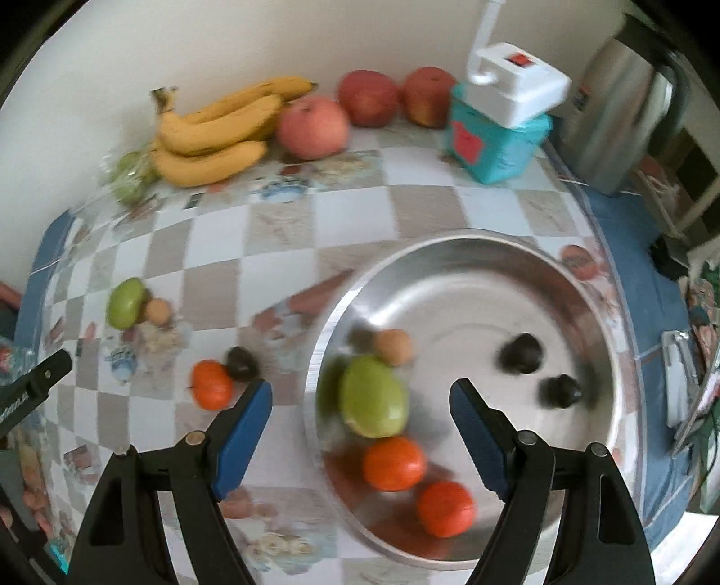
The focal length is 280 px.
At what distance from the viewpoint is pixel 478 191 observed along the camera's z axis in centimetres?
23.1

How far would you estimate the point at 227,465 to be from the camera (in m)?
0.066

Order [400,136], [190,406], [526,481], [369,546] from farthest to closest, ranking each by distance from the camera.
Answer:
[400,136]
[190,406]
[369,546]
[526,481]

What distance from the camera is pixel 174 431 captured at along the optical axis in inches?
6.91

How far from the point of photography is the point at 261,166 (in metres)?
0.262

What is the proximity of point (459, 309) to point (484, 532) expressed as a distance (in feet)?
0.545

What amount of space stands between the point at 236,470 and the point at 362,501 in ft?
0.341

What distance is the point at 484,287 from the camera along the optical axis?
195mm

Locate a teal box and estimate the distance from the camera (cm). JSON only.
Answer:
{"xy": [495, 140], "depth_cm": 18.0}

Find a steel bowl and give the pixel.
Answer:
(599, 324)

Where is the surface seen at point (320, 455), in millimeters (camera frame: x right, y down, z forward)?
(-22, 83, 141)

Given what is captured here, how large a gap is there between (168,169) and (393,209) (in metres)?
0.265

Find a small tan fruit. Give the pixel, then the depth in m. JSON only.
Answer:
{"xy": [395, 347], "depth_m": 0.168}

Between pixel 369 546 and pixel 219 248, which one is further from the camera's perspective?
pixel 219 248

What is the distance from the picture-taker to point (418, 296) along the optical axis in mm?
196

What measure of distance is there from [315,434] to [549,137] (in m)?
0.448

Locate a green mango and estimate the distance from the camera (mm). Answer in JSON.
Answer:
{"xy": [374, 403], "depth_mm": 147}

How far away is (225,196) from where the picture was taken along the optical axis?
0.247 m

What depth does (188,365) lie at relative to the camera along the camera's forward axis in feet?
0.636

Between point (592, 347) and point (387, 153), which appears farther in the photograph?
point (387, 153)

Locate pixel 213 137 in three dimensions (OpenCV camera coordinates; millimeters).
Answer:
(-149, -176, 215)
